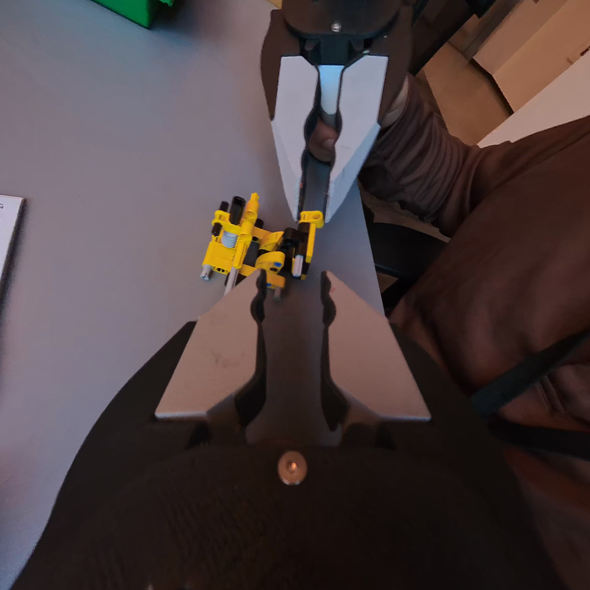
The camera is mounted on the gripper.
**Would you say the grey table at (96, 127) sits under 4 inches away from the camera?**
no

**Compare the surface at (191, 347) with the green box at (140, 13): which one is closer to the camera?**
surface at (191, 347)

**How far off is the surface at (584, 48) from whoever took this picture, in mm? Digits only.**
3122

